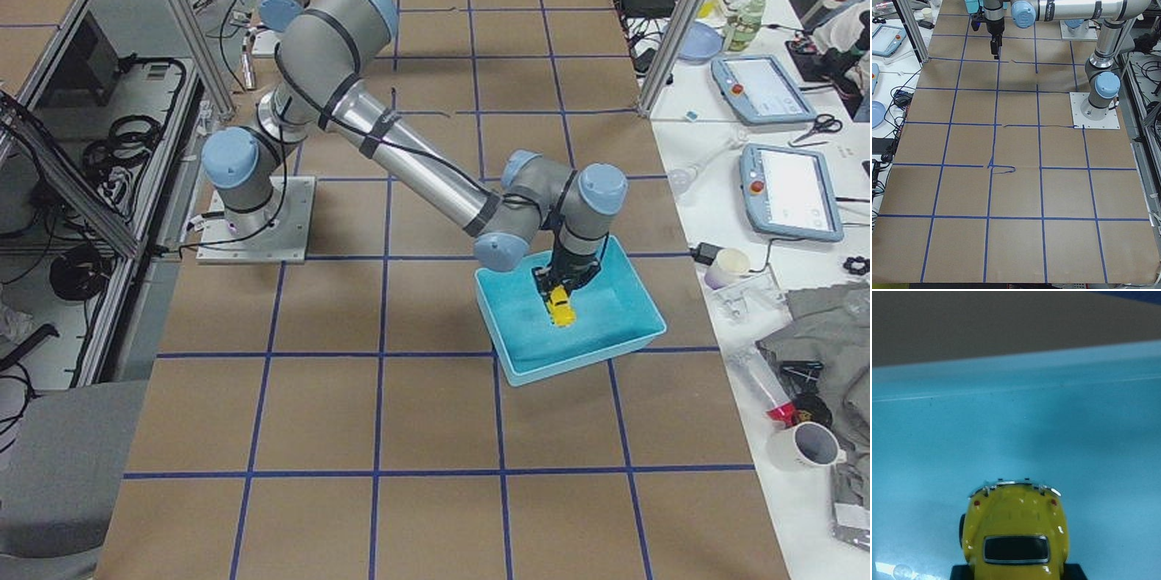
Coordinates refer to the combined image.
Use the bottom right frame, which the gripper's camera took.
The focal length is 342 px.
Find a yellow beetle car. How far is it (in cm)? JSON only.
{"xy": [1014, 571], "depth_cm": 13.8}
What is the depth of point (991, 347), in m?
0.198
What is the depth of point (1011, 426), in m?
0.200
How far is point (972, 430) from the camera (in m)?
0.202
